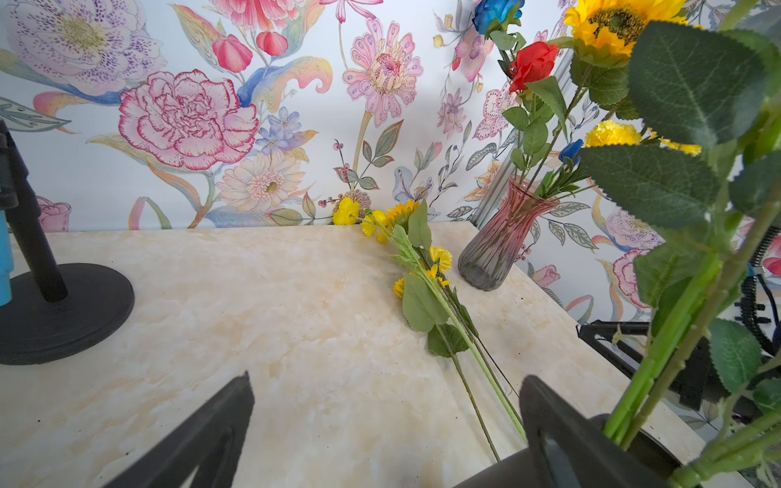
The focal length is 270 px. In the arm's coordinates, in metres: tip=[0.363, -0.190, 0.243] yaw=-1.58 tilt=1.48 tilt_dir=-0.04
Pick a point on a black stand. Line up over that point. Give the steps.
Black stand: pixel (63, 312)
Where the gripper would land: below the image
Gap right in the image: about -0.265 m
Gap up in the image: about 0.139 m
Image right, in the arm's axes = (cos(yaw), sin(yaw)) = (cos(-1.58), sin(-1.58)) = (-0.009, -1.000)
Image up, in the arm's axes = (-sin(yaw), cos(yaw)) = (1.000, -0.009)
Move = gap right * image right + gap up * image up = -0.265 * (-0.009, -1.000) + 0.139 * (1.000, -0.009) = (0.141, 0.264) m
New position = tip + move = (0.363, -0.190) + (0.141, 0.264) = (0.504, 0.074) m
Distance to move = sqrt(0.141^2 + 0.264^2) = 0.299 m
Lined up to begin with (within 0.02 m)? 0.299 >= 0.02, so no
